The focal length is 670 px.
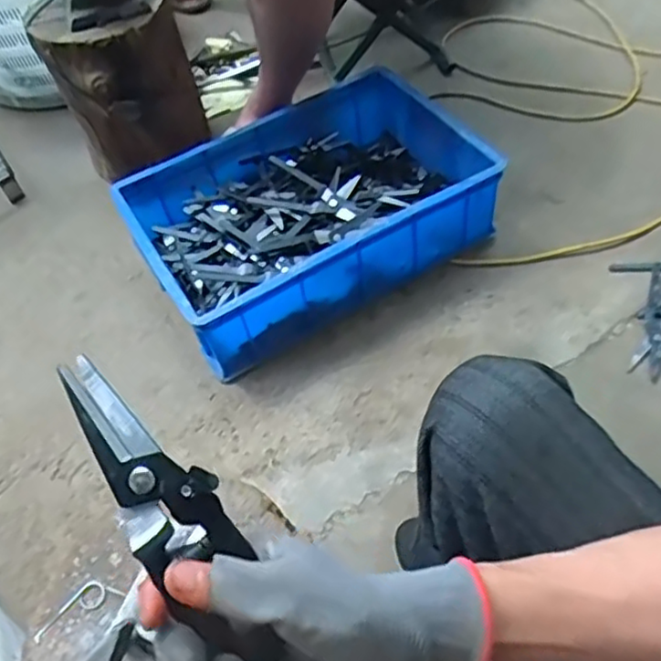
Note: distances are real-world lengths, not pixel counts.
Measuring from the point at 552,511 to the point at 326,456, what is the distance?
0.544 meters

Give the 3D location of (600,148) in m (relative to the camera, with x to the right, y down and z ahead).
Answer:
(0.477, -0.322, 1.181)

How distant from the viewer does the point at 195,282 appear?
100.2cm

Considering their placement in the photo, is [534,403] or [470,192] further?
[470,192]

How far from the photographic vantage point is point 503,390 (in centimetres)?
38.7

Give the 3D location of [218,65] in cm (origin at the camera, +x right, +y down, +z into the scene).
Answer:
(-24.2, -57.3, 144.2)

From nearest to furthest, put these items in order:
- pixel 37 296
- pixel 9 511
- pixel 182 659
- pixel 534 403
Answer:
pixel 182 659 < pixel 534 403 < pixel 9 511 < pixel 37 296

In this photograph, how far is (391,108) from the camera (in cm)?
116.1

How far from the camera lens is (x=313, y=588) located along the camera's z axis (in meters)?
0.302

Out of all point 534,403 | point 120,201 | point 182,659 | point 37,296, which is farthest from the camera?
point 37,296

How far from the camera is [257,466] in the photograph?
2.932 ft

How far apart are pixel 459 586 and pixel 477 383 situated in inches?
4.78

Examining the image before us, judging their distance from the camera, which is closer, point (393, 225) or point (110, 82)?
point (393, 225)

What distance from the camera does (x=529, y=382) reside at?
38.9cm

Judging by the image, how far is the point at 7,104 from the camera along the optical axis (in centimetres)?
147.9

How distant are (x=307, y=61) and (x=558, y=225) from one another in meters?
0.495

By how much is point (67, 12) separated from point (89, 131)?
0.671 feet

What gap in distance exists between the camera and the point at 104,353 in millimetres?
1033

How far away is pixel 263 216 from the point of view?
3.463ft

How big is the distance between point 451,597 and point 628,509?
0.124 meters

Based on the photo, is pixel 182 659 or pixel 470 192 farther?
pixel 470 192

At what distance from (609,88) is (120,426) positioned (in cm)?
122.4

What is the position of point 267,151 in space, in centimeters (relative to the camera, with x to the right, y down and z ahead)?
(-10.6, -30.1, 112.0)
